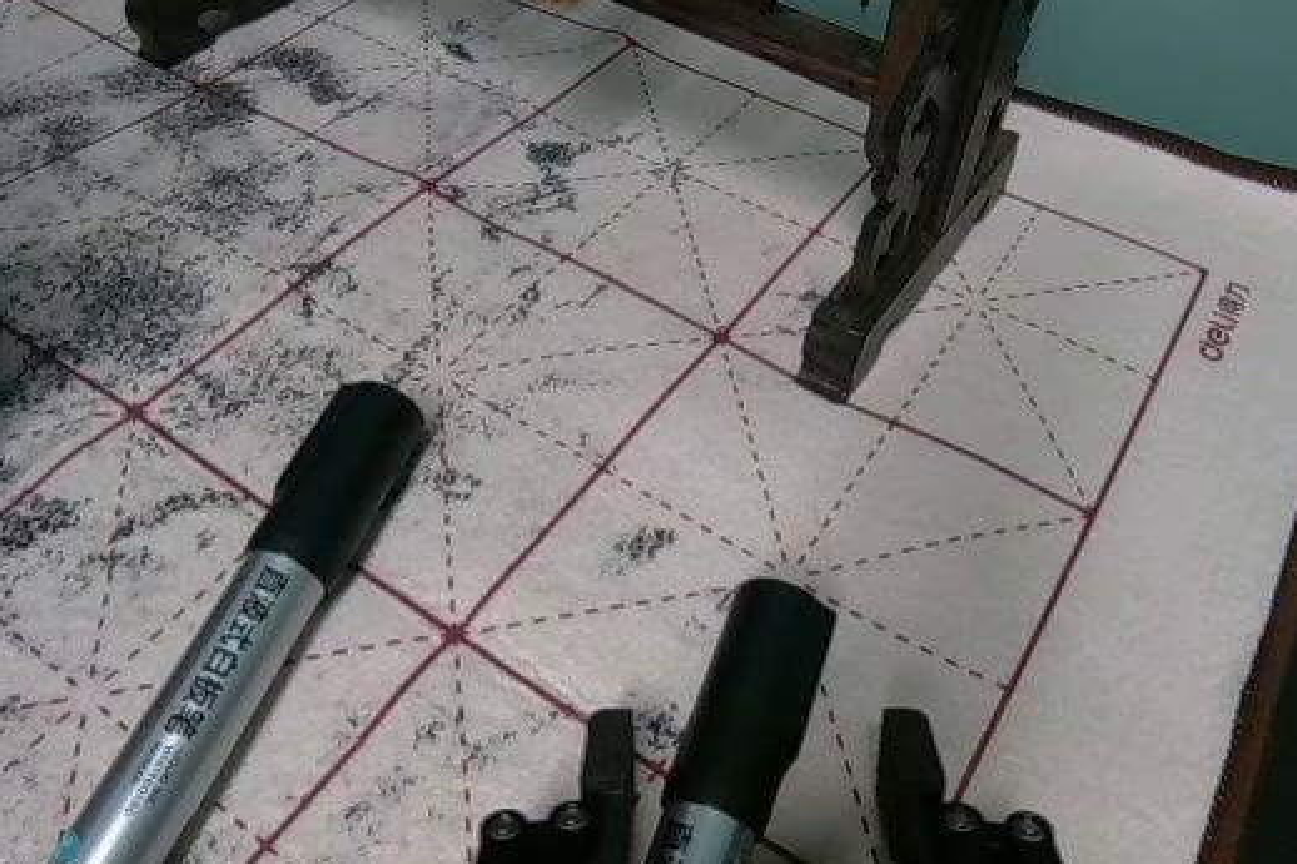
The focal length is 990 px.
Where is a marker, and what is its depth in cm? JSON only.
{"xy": [349, 467], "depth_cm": 20.5}
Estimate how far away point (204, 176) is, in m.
0.28
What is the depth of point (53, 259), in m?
0.26
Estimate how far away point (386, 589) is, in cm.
20.5
